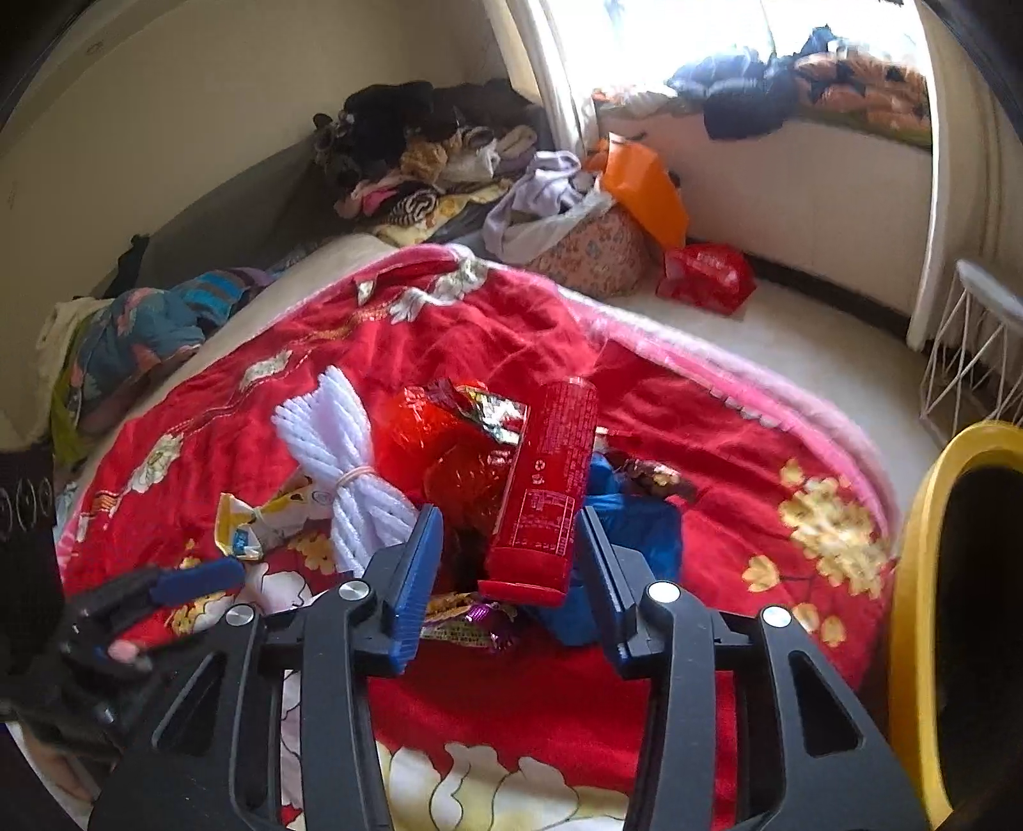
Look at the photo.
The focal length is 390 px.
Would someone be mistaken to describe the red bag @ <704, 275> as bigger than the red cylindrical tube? no
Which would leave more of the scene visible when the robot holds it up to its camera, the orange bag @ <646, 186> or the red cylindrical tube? the red cylindrical tube
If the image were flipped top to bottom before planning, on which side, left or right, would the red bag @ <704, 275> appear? right
